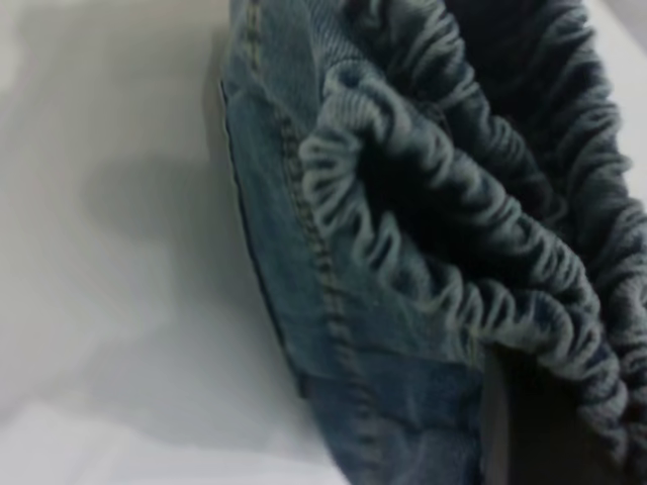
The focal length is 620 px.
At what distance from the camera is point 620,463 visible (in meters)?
0.103

